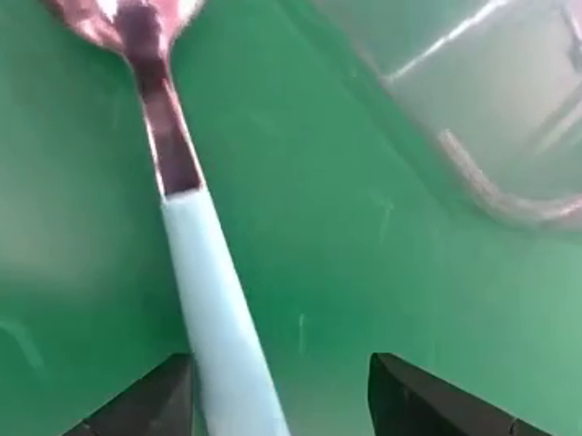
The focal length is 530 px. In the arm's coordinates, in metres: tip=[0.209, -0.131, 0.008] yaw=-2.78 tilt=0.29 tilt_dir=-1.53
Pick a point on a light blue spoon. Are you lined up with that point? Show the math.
Light blue spoon: at (213, 327)
Where the gripper would land: (282, 363)
Gap right in the image ≈ -0.018 m
Gap up in the image ≈ 0.010 m
Image right, in the arm's axes = (cos(yaw), sin(yaw)) = (cos(-2.78), sin(-2.78)) = (-0.935, -0.354)
Image up, in the arm's axes = (-sin(yaw), cos(yaw)) = (0.354, -0.935)
Move = gap right × image right + gap up × image up = -0.018 × (-0.935, -0.354) + 0.010 × (0.354, -0.935) = (0.020, -0.003) m
Target = tip + move = (0.209, -0.131) + (0.020, -0.003) = (0.229, -0.134) m
Distance to move = √(0.020² + (-0.003)²) = 0.02022 m
Lined up (within 0.02 m)? 0.02022 ≥ 0.02, so no
